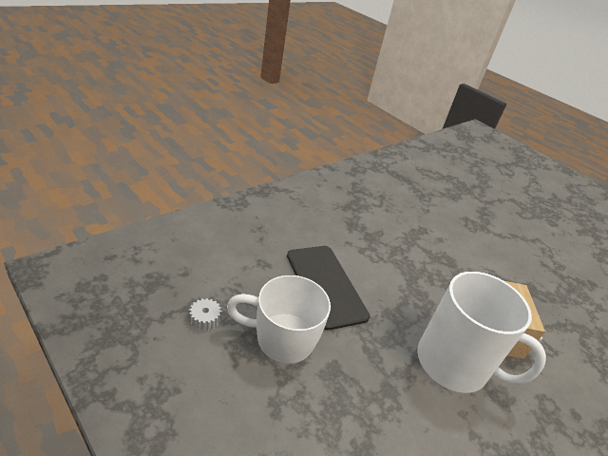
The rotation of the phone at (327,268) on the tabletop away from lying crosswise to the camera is 69 deg.
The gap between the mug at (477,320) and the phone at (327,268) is 0.07 m.
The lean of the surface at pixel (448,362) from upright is 0 deg.
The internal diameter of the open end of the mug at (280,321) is 0.08 m.
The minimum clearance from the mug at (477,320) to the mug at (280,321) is 0.13 m.
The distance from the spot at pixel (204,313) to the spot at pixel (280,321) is 0.09 m.
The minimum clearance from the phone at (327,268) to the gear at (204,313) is 0.12 m.
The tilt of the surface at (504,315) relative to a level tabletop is 90 deg.
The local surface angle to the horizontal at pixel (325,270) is 0 deg.
